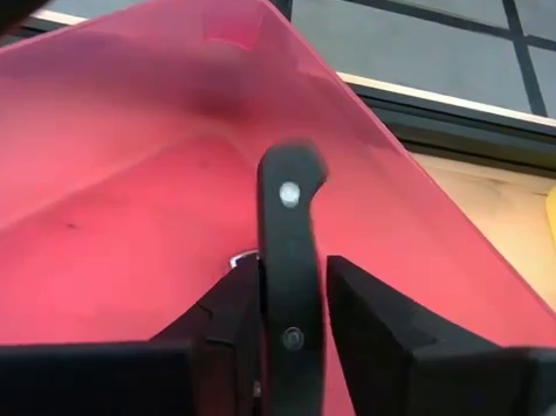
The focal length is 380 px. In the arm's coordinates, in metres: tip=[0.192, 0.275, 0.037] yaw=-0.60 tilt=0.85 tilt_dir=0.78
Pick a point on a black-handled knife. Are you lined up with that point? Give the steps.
Black-handled knife: pixel (288, 229)
Spot straight below the gripper: (298, 275)
Gap right in the image ≈ -0.007 m
Gap up in the image ≈ 0.007 m
Image right, in the arm's axes = (cos(yaw), sin(yaw)) = (cos(-0.60), sin(-0.60)) = (0.825, -0.565)
Image up, in the arm's axes = (-sin(yaw), cos(yaw)) = (0.565, 0.825)
Move = gap right · image right + gap up · image up = -0.007 · (0.825, -0.565) + 0.007 · (0.565, 0.825) = (-0.002, 0.010) m
Goal = tip + move = (0.192, 0.275) + (-0.002, 0.010) = (0.190, 0.285) m
Distance to move = √((-0.002)² + 0.010²) = 0.010 m
Lined up (within 0.02 m)? 0.010 < 0.02, so yes
